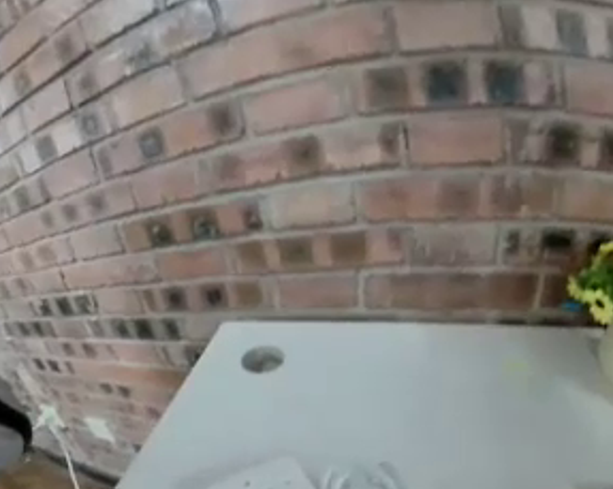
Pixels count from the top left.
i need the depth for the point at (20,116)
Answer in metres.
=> Roughly 0.412 m.
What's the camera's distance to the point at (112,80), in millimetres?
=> Roughly 391 mm.
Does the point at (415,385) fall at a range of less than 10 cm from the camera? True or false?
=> False.
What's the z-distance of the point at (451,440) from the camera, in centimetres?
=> Roughly 27.0 cm.
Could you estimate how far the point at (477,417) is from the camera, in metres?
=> Roughly 0.294 m.
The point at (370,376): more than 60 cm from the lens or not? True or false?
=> False.
